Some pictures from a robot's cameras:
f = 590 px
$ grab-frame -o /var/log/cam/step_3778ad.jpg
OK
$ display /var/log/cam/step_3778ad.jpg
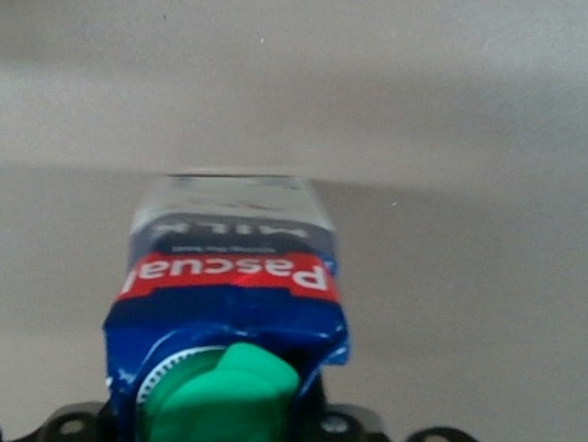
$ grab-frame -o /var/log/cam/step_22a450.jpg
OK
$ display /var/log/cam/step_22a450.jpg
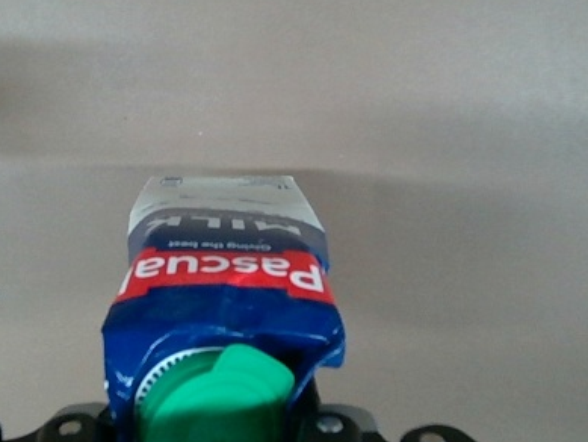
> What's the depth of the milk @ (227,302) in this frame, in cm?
Maybe 12.7 cm.
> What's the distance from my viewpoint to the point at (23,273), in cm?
The camera is 39.0 cm from the point at (23,273).
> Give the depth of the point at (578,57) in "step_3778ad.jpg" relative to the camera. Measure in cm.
29.9 cm.
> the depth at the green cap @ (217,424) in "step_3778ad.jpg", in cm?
Approximately 11.4 cm.
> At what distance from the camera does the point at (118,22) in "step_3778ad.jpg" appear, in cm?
About 28.0 cm from the camera.
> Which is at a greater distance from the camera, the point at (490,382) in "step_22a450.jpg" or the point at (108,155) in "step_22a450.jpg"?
The point at (490,382) in "step_22a450.jpg", I'd say.
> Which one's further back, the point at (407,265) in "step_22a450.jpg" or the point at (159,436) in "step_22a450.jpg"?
the point at (407,265) in "step_22a450.jpg"
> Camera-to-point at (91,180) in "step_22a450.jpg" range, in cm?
It's about 38.1 cm away.
